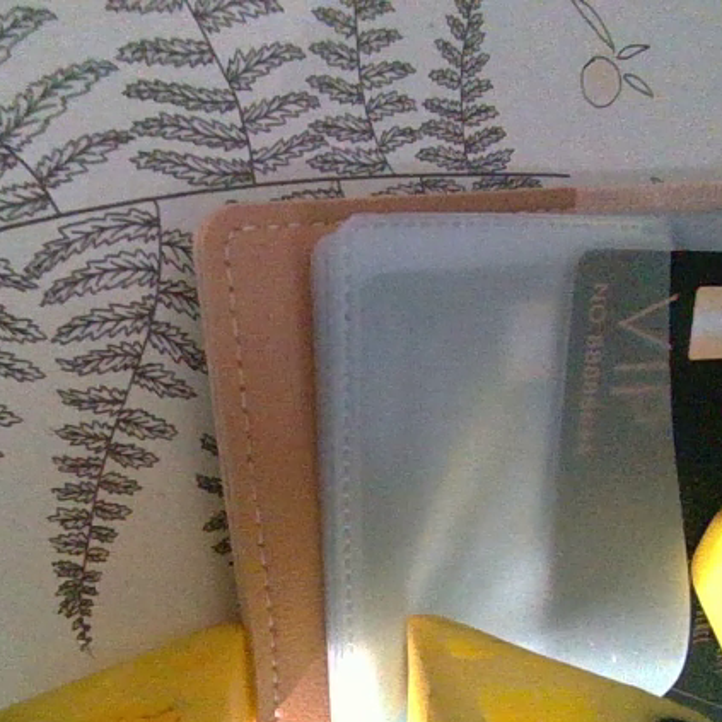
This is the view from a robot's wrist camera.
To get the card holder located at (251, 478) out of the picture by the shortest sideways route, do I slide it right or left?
Left

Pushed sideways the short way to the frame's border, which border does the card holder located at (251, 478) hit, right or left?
Left

